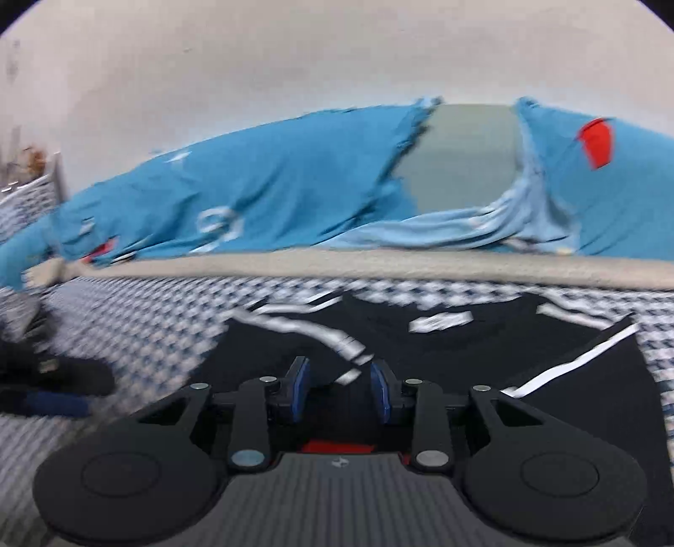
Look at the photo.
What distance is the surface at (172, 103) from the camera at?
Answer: around 41.7 cm
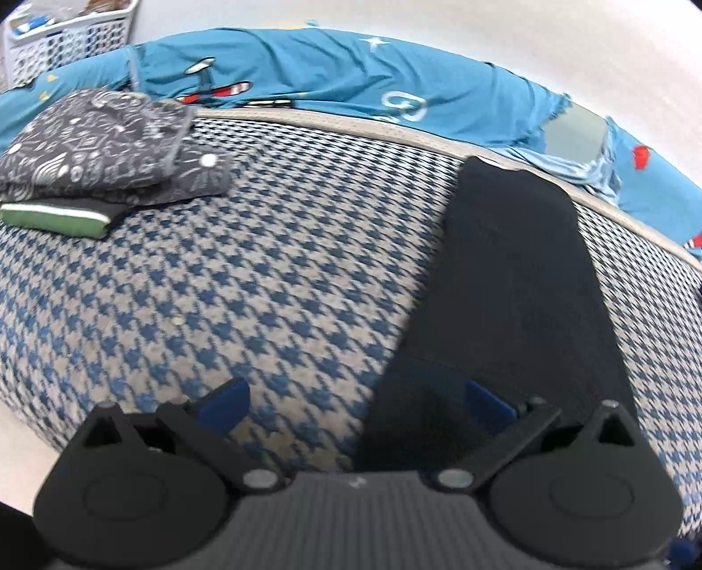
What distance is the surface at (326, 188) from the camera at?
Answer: around 35.3 cm
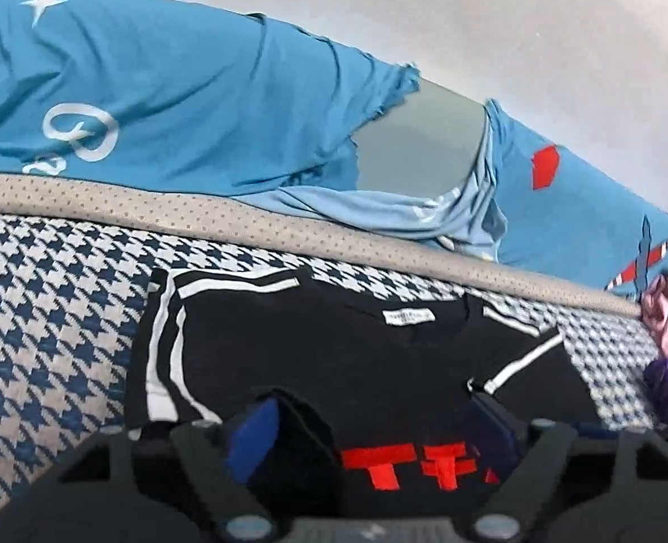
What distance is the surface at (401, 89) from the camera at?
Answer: around 34.8 cm
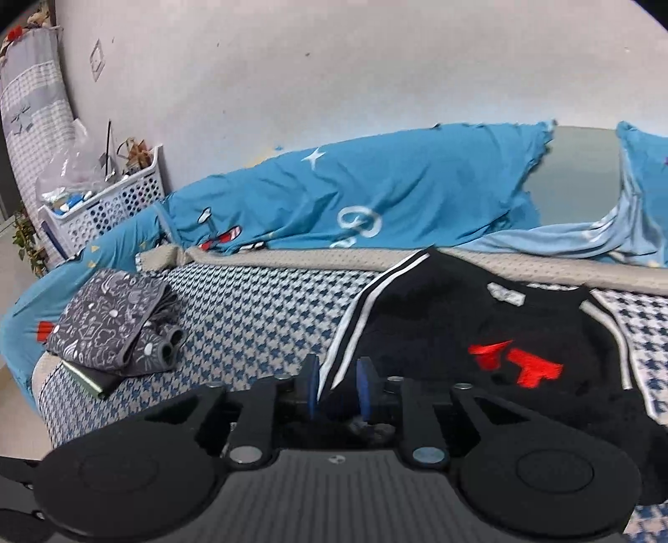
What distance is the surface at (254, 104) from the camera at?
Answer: around 53.8 cm
